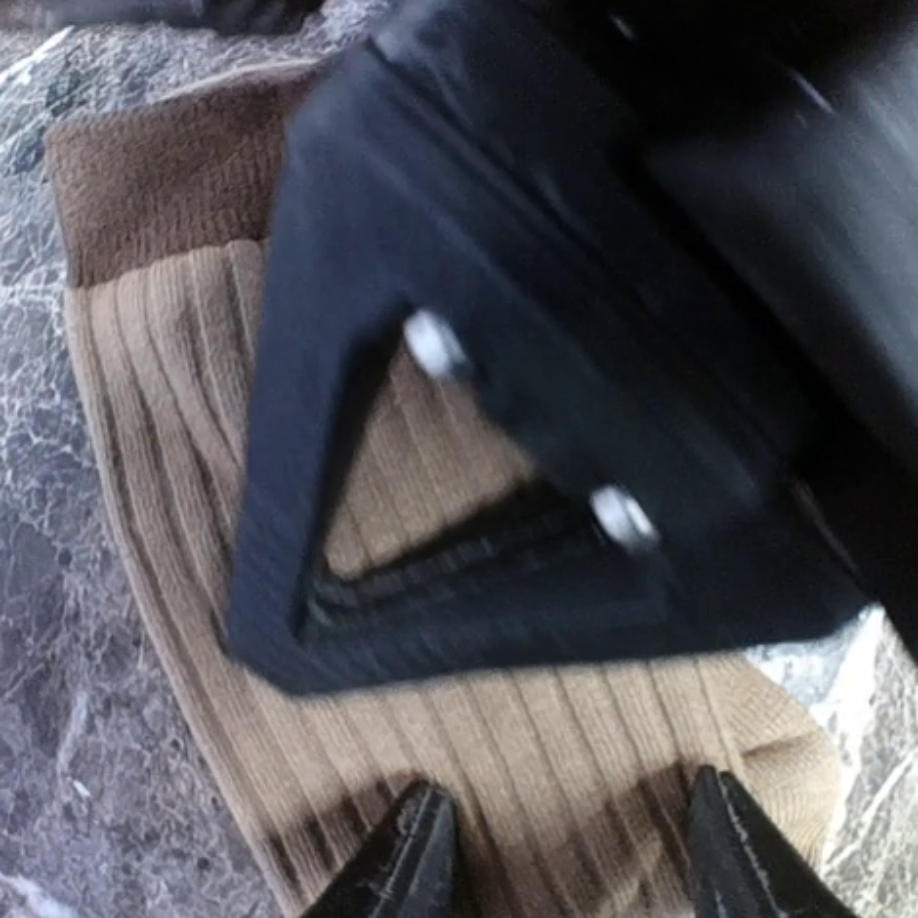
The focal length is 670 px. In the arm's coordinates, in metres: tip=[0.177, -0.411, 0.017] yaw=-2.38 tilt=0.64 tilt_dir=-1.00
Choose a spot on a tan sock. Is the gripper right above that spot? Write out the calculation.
Tan sock: at (567, 762)
Spot straight below the gripper: (569, 795)
Error right in the picture ≈ 0.000 m
Error up in the picture ≈ 0.006 m
Picture right, in the arm's axes = (cos(yaw), sin(yaw)) = (cos(-2.38), sin(-2.38)) = (-0.724, -0.690)
Picture up, in the arm's axes = (-sin(yaw), cos(yaw)) = (0.690, -0.724)
Move = error right · picture right + error up · picture up = 0.000 · (-0.724, -0.690) + 0.006 · (0.690, -0.724) = (0.004, -0.004) m
New position = tip + move = (0.177, -0.411) + (0.004, -0.004) = (0.181, -0.415) m
Distance to move = √(0.004² + (-0.004)²) = 0.006 m
Lined up (within 0.02 m)? 0.006 < 0.02, so yes
